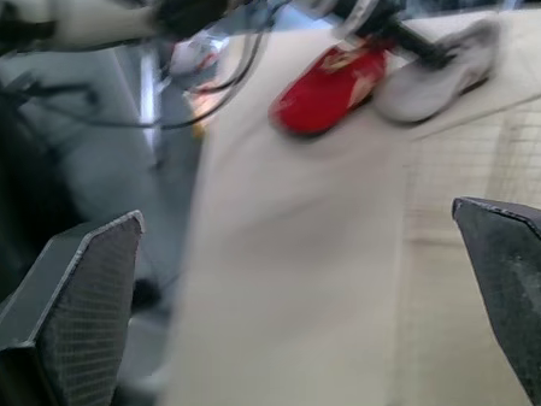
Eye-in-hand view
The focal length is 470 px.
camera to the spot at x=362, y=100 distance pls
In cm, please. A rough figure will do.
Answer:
About 55 centimeters
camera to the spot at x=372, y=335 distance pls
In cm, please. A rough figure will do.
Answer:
About 36 centimeters
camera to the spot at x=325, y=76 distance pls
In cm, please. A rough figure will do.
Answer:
About 52 centimeters
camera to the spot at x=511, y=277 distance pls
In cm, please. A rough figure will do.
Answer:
About 8 centimeters
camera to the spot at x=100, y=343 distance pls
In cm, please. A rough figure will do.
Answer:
About 8 centimeters
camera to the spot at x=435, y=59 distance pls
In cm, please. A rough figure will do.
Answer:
About 51 centimeters
